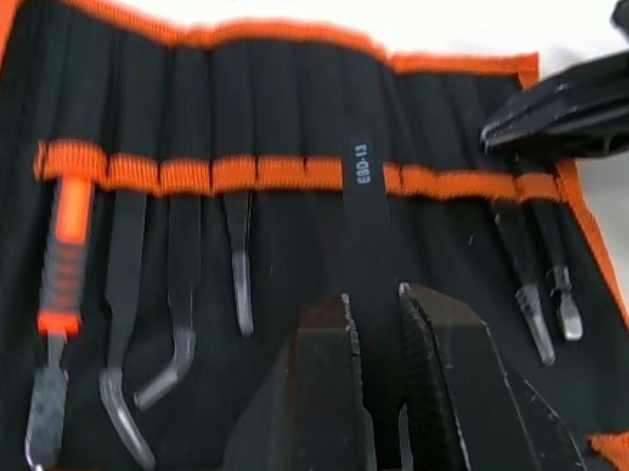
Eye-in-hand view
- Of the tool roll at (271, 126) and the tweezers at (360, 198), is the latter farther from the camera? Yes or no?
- No
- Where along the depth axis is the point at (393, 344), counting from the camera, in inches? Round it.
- ~4 inches
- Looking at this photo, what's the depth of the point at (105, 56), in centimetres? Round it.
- ~19 centimetres
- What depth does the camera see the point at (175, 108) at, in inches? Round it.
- ~7 inches
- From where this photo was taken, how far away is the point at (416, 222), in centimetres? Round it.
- ~19 centimetres
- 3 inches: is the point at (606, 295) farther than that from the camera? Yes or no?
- Yes
